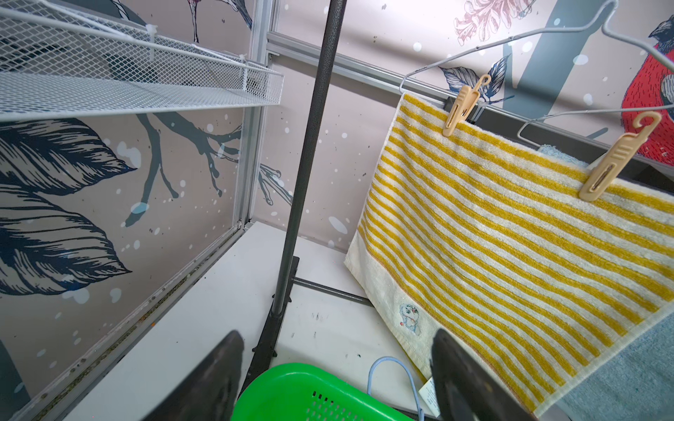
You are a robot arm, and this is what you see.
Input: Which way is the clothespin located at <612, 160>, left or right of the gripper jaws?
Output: right
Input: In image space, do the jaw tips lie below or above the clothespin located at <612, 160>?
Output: below
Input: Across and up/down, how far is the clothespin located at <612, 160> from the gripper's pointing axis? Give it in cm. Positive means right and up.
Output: (+23.6, +2.9)
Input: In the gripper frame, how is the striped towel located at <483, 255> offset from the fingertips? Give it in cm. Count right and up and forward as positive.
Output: (+18.1, -9.3, +17.1)
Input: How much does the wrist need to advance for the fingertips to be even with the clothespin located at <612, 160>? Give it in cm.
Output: 13.4
